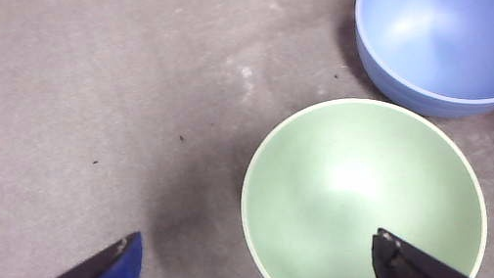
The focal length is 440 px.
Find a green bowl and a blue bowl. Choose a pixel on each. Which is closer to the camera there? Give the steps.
Green bowl: pixel (346, 168), depth ≈ 34.3 cm
Blue bowl: pixel (458, 20), depth ≈ 39.2 cm
Comparison: 34.3 < 39.2
Closer to the camera: green bowl
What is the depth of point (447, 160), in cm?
28.9
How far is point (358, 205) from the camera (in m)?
0.341
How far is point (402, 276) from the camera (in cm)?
9.3
